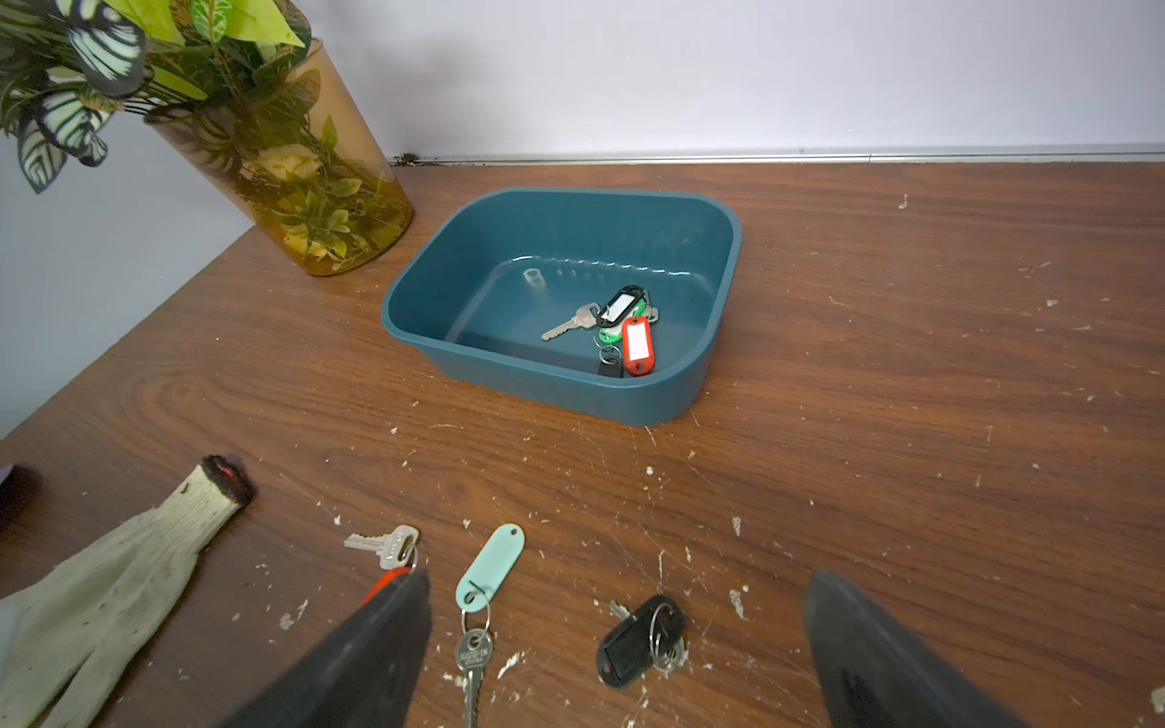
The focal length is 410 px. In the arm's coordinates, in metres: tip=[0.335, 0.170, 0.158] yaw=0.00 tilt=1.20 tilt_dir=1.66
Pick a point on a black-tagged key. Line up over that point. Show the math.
Black-tagged key: pixel (635, 644)
Going straight down, the gripper lands at: (664, 679)
Gap right in the image ≈ -0.012 m
Gap up in the image ≈ 0.013 m
Image right, in the arm's axes = (cos(yaw), sin(yaw)) = (cos(0.00), sin(0.00)) = (1.000, 0.000)
Image up, in the arm's axes = (-sin(yaw), cos(yaw)) = (0.000, 1.000)
Move = gap right × image right + gap up × image up = -0.012 × (1.000, 0.000) + 0.013 × (0.000, 1.000) = (-0.012, 0.013) m
New position = tip + move = (0.335, 0.170) + (-0.012, 0.013) = (0.323, 0.183) m
Distance to move = √((-0.012)² + 0.013²) = 0.018 m
Lined up to begin with (within 0.02 m)? 0.018 < 0.02, so yes
